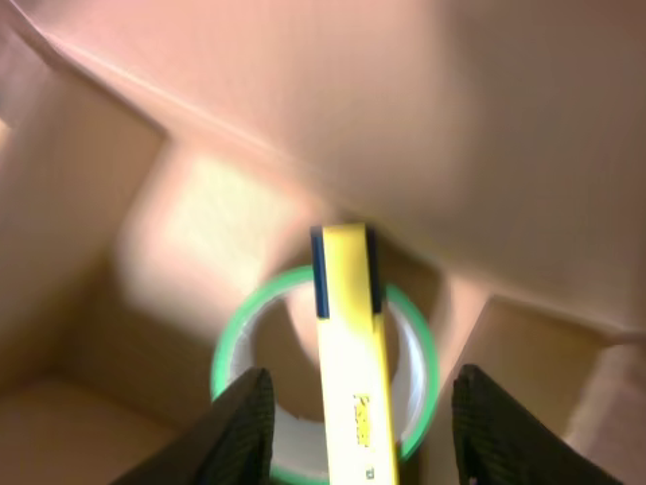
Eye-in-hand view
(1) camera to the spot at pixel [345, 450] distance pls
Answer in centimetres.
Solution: About 15.8 centimetres
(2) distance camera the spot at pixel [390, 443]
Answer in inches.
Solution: About 6.2 inches
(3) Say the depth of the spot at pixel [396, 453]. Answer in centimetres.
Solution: About 15.9 centimetres
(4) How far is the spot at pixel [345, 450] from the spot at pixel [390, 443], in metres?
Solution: About 0.017 metres
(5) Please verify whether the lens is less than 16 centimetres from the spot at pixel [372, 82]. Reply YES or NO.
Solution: YES
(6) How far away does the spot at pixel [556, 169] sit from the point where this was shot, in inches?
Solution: About 5.2 inches
